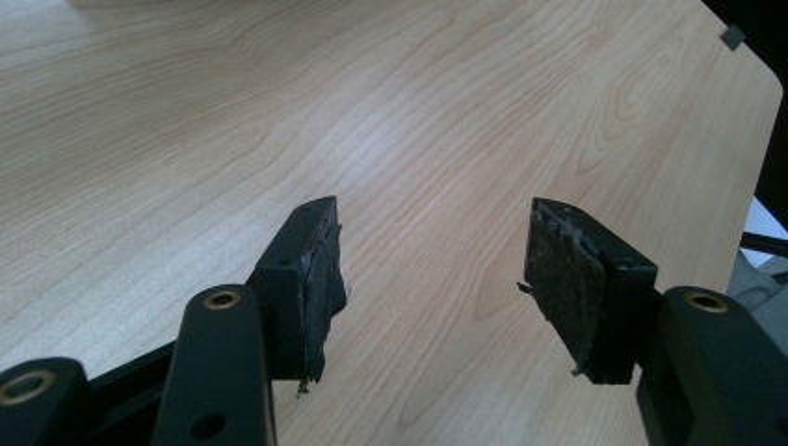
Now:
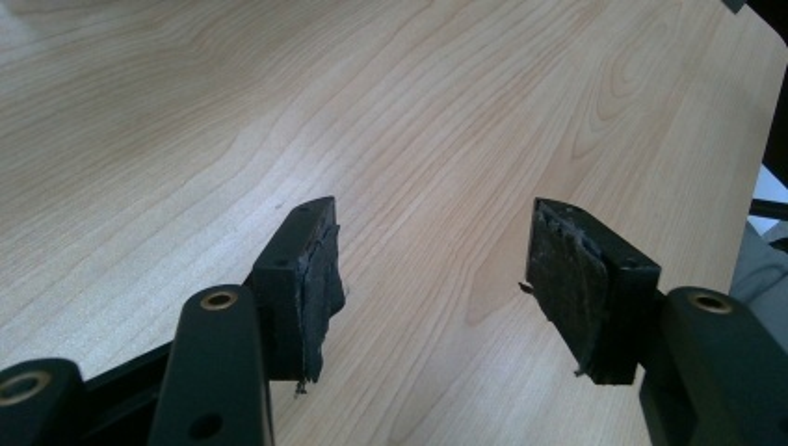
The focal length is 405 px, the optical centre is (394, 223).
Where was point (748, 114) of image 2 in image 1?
[742, 144]
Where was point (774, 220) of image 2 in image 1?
[768, 254]
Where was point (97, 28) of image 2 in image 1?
[149, 25]
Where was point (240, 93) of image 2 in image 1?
[275, 92]
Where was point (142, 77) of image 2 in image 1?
[187, 70]
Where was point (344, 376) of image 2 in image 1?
[361, 358]
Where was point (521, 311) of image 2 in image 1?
[526, 309]
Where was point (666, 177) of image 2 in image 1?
[664, 197]
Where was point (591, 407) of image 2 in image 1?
[589, 406]
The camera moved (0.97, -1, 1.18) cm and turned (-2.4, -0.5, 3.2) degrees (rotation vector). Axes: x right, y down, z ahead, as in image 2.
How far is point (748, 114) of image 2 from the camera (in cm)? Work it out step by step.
Same point in image 1: (742, 144)
Lens distortion: small
Corrected for the turn = (742, 144) rotated by (2.4, 0.5, -3.2) degrees = (746, 106)
Shift in y = 106 - 114 = -8 px, too small to triangulate
Estimated depth ≈ 33.3 cm
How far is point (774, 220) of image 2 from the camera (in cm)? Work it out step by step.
Same point in image 1: (768, 254)
Lens distortion: small
Corrected for the turn = (768, 254) rotated by (2.4, 0.5, -3.2) degrees = (775, 216)
Shift in y = 216 - 220 = -4 px, too small to triangulate
Estimated depth ≈ 122.1 cm
